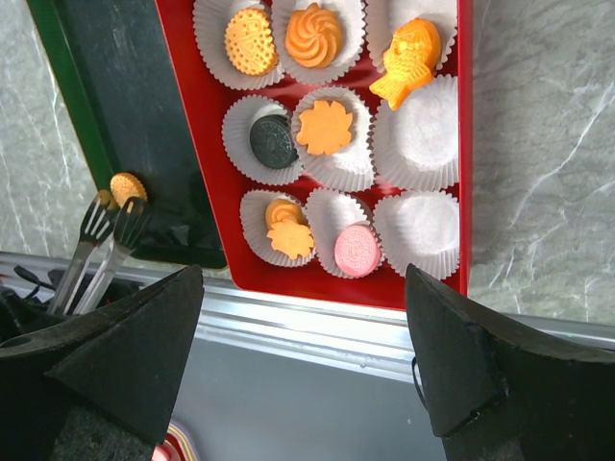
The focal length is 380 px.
In reality, one of the cookies is four centimetres wide.
